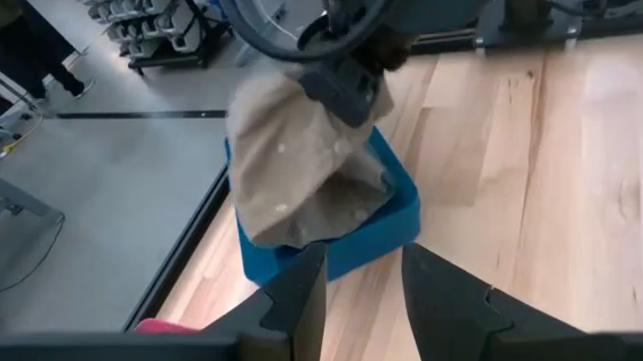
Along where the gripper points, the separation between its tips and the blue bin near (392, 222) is 23.0 centimeters.
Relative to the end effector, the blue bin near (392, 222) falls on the right.
